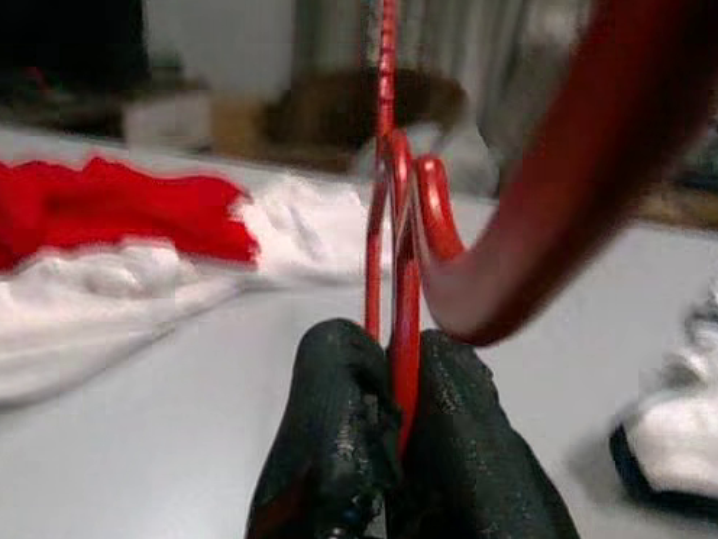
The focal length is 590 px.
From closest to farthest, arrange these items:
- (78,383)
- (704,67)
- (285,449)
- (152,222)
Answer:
(704,67) → (285,449) → (78,383) → (152,222)

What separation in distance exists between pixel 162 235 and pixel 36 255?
0.10 meters

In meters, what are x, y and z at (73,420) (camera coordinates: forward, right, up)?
(0.313, -0.159, -0.084)

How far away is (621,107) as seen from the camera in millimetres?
43

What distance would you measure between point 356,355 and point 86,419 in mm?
293

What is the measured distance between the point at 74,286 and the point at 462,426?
366 mm

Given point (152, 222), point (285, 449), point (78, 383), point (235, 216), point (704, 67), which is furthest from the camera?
point (235, 216)

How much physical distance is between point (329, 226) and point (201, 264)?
0.16m

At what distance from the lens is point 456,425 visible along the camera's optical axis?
6.7 cm

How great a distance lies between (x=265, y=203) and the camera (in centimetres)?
61.2

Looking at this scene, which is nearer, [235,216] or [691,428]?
[691,428]

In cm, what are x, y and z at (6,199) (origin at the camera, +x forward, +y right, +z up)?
(39.0, -24.2, 4.8)

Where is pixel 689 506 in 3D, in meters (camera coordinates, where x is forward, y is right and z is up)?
(0.279, 0.158, -0.113)

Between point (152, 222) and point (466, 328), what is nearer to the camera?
point (466, 328)

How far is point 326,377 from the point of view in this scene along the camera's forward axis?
0.07 m

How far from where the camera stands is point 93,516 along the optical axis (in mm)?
256

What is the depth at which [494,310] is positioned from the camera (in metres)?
0.06

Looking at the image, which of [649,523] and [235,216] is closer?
[649,523]

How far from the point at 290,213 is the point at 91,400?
0.31 meters

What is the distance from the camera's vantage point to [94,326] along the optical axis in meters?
0.36

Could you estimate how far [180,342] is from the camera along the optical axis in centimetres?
39.3

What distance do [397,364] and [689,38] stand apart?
0.05m

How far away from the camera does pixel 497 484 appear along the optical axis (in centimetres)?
6.0
